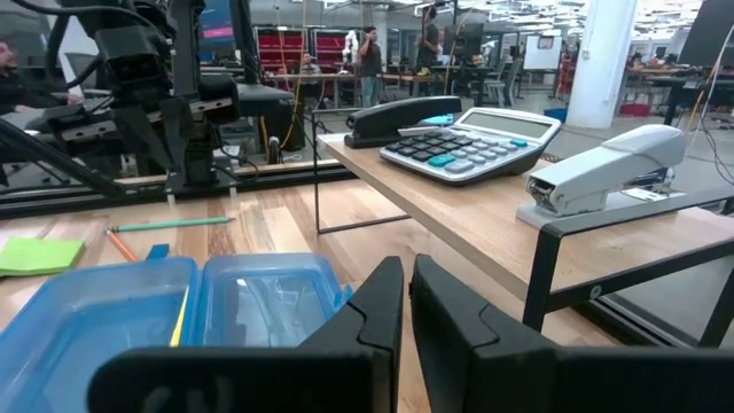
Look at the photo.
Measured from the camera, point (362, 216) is 63.8 cm away.
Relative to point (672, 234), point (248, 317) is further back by 15.0 cm.
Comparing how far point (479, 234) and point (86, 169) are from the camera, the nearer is point (479, 234).
